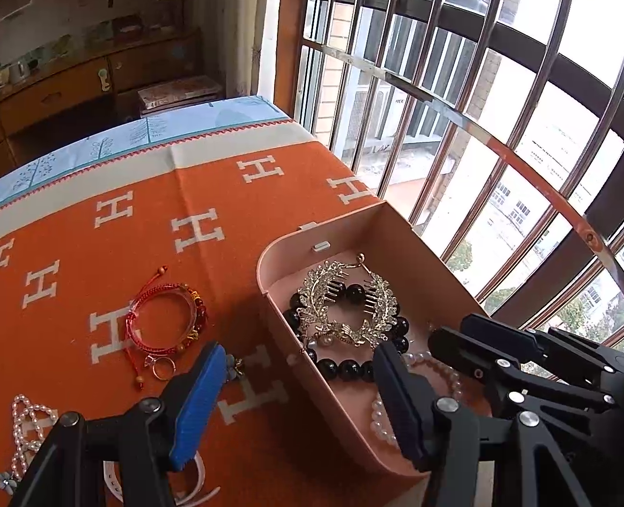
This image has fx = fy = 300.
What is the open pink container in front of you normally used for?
It is normally used for holding and organising small items.

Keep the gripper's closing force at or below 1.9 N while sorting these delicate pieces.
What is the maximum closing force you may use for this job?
1.9 N

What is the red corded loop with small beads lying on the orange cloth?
It is a red braided bracelet.

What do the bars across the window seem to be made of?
Shiny metal

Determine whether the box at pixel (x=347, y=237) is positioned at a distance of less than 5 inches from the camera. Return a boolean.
false

